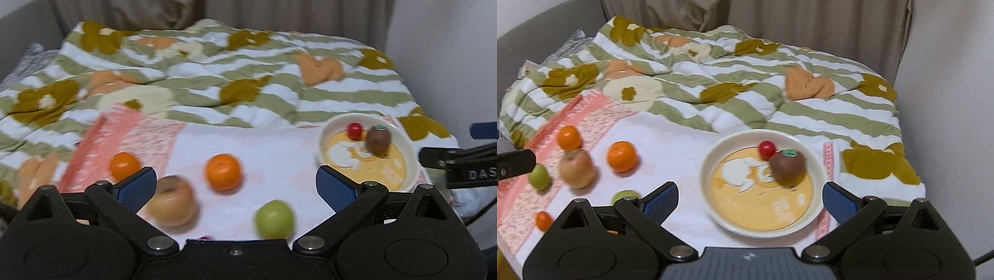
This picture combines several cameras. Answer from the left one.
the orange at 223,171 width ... 2.2 inches
